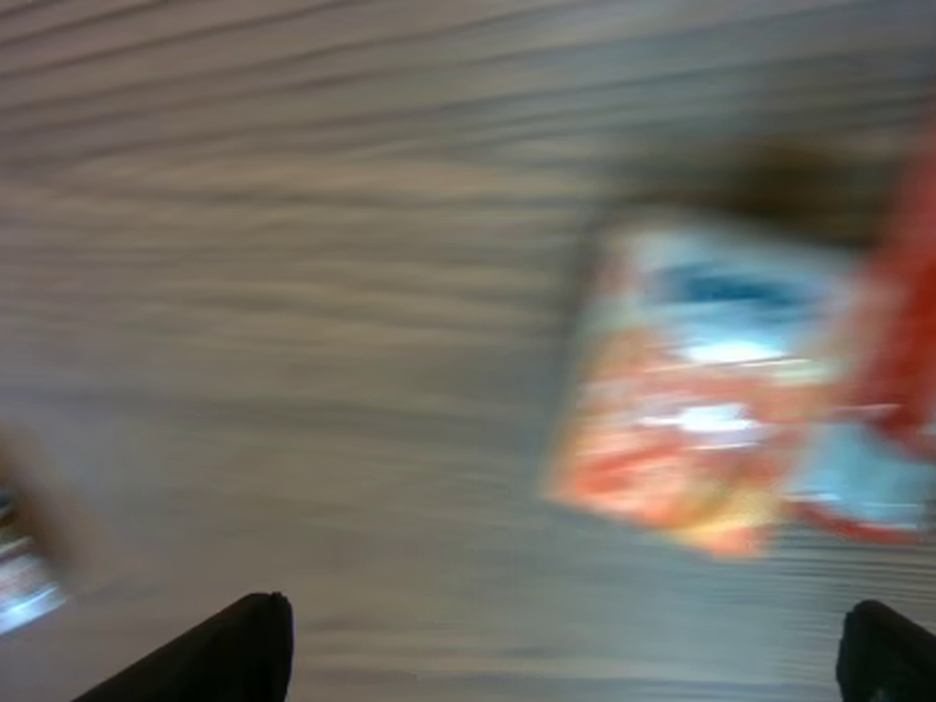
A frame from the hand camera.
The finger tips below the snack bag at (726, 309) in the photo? yes
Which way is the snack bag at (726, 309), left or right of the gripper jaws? right
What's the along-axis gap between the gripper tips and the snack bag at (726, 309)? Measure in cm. 7.0 centimetres
